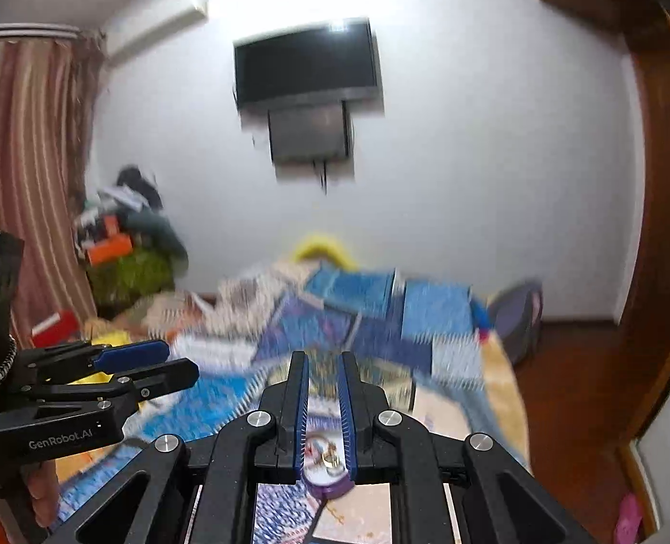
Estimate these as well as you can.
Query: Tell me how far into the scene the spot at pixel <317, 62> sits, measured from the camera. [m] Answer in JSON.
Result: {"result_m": 1.20}
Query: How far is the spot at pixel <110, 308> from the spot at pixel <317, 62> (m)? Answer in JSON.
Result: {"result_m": 1.86}
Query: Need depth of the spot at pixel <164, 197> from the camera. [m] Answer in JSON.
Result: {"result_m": 1.67}
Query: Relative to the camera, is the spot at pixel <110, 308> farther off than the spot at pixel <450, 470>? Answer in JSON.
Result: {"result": true}
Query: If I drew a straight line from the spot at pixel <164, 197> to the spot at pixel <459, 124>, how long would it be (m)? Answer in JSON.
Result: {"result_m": 1.79}
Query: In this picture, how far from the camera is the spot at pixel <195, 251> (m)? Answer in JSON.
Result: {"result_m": 1.77}
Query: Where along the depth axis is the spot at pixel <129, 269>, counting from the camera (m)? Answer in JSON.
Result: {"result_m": 1.41}
